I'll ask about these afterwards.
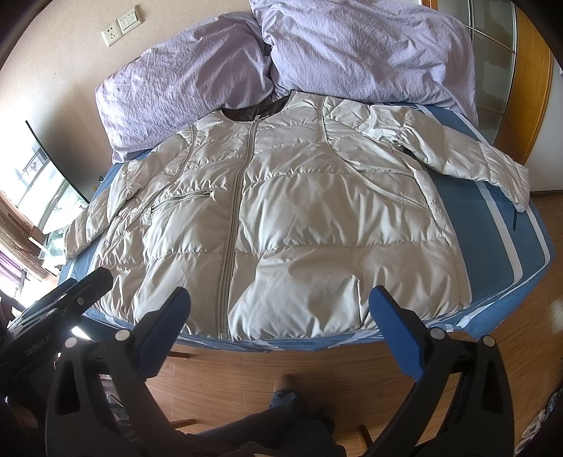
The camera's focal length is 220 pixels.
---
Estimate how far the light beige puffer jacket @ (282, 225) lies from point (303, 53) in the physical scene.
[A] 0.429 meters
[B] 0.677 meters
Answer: [A]
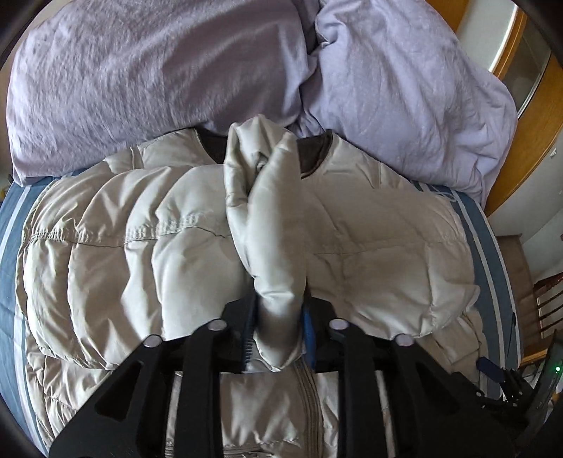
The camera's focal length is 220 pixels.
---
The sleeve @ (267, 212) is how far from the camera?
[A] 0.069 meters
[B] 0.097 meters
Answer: [B]
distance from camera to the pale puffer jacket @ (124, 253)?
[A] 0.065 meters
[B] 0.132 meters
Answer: [B]
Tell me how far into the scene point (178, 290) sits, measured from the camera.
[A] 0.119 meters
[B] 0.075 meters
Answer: [A]
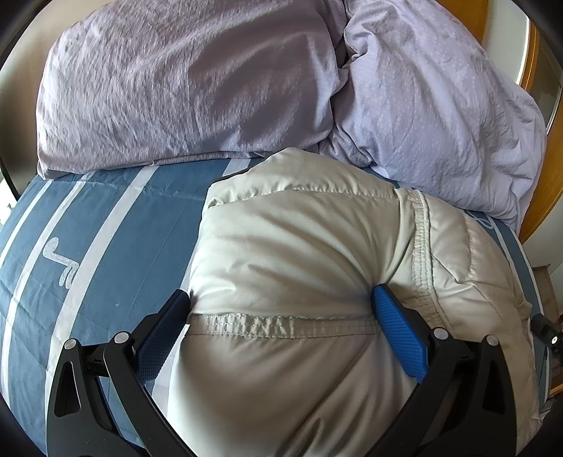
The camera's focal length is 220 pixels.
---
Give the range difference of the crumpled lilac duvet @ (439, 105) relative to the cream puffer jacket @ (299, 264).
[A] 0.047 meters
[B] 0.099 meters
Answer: [B]
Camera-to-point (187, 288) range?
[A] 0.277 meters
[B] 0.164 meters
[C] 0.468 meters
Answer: [B]
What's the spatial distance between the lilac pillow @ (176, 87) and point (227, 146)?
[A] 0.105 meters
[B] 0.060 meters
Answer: [A]
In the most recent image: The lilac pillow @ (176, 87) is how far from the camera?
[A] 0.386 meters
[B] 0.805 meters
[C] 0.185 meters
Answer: [C]
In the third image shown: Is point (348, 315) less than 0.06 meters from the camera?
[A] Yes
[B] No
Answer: [B]
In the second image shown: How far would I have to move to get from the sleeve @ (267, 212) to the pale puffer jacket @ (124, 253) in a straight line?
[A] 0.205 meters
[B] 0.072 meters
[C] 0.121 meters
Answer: [C]
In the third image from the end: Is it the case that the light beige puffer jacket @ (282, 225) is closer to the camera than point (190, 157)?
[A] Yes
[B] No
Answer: [A]
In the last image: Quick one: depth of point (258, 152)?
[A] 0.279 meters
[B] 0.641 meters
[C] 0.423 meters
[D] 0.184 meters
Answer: [A]
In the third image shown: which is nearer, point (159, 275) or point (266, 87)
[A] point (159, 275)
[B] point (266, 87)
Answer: [A]
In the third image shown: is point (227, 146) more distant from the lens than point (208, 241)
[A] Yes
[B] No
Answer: [A]
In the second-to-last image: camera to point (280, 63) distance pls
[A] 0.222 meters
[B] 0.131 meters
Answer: [A]
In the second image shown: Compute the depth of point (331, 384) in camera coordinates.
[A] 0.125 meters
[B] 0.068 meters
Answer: [A]
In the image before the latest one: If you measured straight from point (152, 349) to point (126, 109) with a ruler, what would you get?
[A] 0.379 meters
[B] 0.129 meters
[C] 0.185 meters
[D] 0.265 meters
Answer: [D]
